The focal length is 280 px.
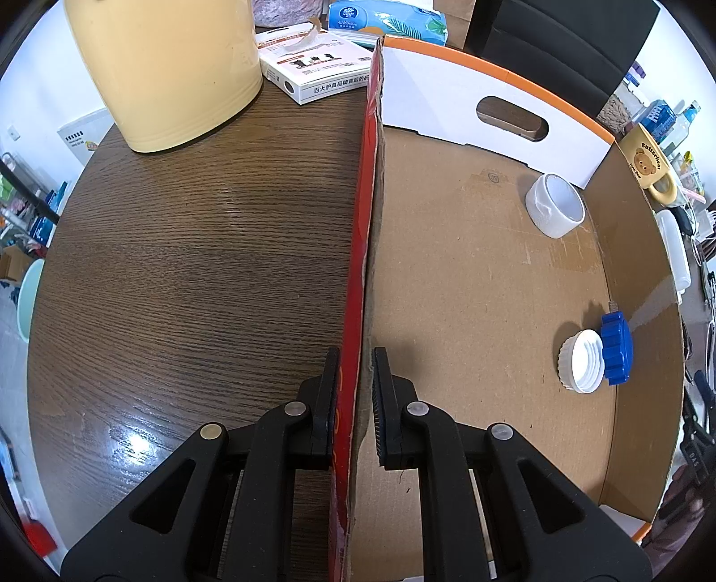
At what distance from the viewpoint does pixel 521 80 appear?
125 mm

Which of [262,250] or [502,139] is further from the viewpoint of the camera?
[502,139]

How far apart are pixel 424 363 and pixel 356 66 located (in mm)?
228

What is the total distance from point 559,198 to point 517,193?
0.04m

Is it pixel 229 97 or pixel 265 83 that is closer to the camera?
pixel 229 97

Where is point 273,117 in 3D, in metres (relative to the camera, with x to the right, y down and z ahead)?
(-0.063, -0.127, 0.176)

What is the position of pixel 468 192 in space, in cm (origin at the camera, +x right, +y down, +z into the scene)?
(7.5, -6.2, 16.8)

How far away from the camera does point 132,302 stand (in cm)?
12.5

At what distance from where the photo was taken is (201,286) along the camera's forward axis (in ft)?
0.44

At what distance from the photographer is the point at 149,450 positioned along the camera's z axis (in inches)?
3.97

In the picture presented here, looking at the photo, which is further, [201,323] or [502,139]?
[502,139]

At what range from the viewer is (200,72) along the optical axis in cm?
12.0

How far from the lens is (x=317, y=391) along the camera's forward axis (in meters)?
0.09

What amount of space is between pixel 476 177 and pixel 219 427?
0.662 ft

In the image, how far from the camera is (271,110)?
7.04 inches

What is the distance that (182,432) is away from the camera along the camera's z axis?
0.356 feet

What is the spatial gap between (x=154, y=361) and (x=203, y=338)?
0.116 feet

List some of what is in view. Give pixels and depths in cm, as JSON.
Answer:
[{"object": "box wall", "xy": [365, 233], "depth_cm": 7.7}, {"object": "cardboard box", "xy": [483, 278], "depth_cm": 15.1}]
